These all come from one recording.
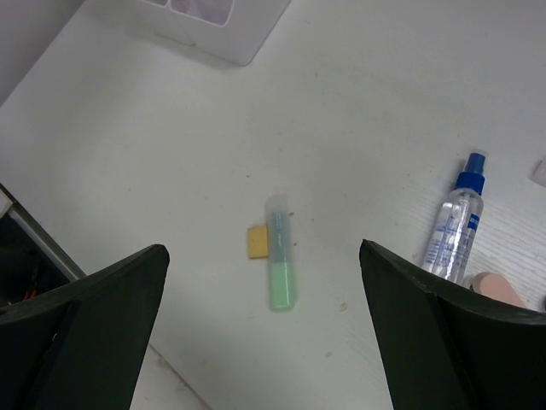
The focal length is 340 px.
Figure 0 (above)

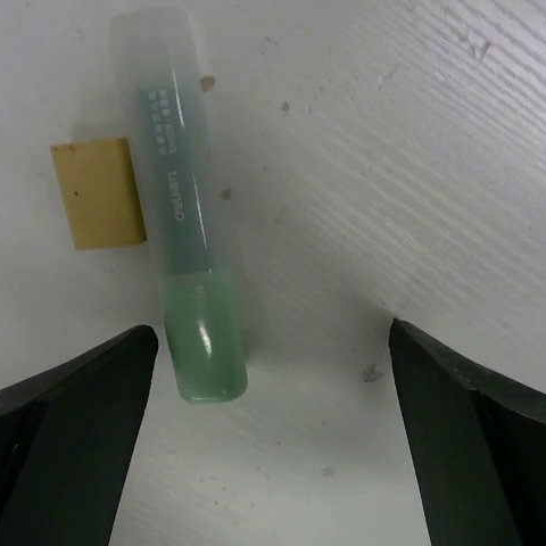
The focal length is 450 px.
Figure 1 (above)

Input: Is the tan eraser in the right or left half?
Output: left
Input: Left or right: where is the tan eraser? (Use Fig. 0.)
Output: right
